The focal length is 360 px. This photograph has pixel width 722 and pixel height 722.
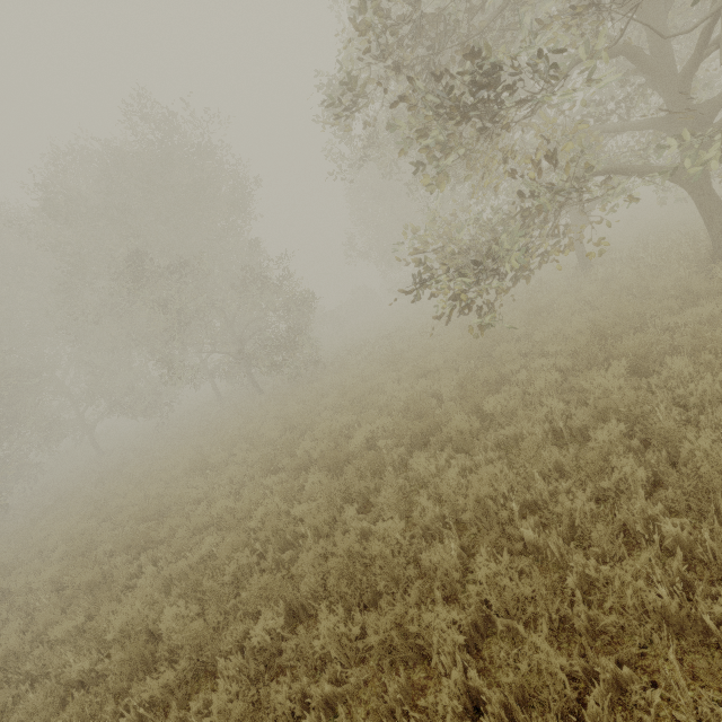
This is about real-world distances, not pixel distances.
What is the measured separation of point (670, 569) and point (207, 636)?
482 cm

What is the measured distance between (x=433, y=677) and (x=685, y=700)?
1.84 metres

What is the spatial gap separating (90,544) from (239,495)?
4.09 metres

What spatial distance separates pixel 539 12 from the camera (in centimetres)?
982

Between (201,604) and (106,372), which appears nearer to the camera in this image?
(201,604)

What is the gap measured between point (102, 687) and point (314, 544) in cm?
281

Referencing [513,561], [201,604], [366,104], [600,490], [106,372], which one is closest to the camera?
[513,561]

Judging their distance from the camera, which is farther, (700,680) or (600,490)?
(600,490)

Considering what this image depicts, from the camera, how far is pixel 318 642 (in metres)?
3.54

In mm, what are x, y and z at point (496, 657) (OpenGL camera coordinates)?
(1173, -2555, -3115)

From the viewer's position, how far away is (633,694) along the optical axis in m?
2.53

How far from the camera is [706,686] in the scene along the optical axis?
247 cm

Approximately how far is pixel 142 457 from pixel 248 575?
15298 millimetres

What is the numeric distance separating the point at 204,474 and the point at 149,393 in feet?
46.2

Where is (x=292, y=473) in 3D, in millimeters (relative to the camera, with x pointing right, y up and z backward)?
(-1607, -2643, -8500)

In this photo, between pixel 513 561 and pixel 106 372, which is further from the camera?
pixel 106 372

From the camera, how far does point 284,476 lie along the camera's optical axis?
8.16 m

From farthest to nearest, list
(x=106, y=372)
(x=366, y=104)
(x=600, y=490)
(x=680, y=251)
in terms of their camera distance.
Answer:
(x=106, y=372), (x=680, y=251), (x=366, y=104), (x=600, y=490)

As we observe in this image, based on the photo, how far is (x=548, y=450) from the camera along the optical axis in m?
4.79

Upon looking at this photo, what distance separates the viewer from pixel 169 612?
16.3 ft

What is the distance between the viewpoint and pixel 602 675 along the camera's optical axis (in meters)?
2.58

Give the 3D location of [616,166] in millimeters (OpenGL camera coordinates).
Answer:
(5416, 4125, -7652)

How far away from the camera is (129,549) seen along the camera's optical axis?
27.6ft
